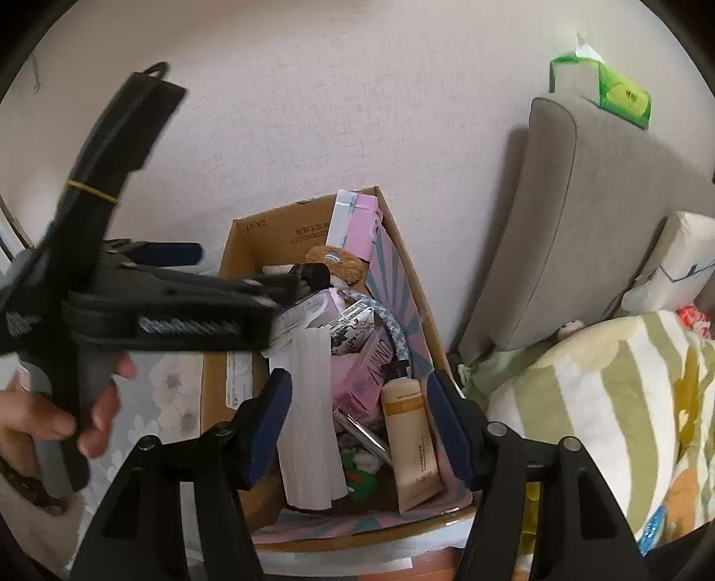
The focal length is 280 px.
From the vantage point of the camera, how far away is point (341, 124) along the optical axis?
27.0 centimetres

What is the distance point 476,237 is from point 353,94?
0.301m

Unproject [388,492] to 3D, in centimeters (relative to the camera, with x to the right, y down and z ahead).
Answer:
(2.7, 15.5, 18.2)

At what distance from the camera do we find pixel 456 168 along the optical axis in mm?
326

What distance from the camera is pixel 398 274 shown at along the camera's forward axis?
0.230m

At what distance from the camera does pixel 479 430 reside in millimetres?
74

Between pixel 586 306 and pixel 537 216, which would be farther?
pixel 586 306

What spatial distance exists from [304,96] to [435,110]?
0.151 metres

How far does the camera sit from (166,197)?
0.292 metres

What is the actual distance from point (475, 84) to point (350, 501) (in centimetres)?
44.8

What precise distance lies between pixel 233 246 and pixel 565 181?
38.2cm

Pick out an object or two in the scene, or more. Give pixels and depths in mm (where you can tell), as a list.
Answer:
- orange label [404,405]
- open brown cardboard box [312,232]: 319 mm
- folded white cloth [310,415]

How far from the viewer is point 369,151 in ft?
0.991

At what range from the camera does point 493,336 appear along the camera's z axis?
1.576ft

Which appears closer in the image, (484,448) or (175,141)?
(484,448)

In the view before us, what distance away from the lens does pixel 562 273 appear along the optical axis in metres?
0.318

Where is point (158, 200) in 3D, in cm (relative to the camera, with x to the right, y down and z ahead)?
(-26.9, -13.6, 29.2)

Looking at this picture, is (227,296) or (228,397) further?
(228,397)
